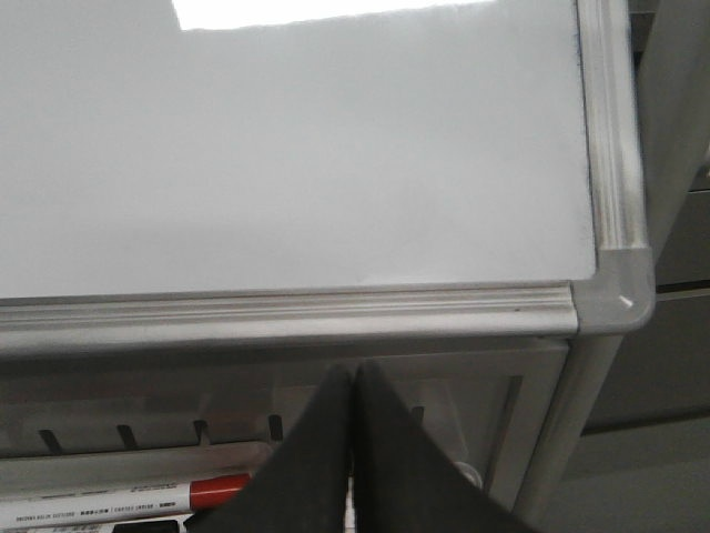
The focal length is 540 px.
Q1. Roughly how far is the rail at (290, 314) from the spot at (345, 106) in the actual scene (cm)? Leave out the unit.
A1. 7.8

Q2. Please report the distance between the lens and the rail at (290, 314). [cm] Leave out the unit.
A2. 19.0

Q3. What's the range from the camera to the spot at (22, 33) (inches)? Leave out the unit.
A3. 7.6

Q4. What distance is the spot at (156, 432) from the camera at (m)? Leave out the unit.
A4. 0.307

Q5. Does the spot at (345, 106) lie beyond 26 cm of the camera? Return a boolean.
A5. False

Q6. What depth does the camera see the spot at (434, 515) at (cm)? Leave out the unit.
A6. 6.3

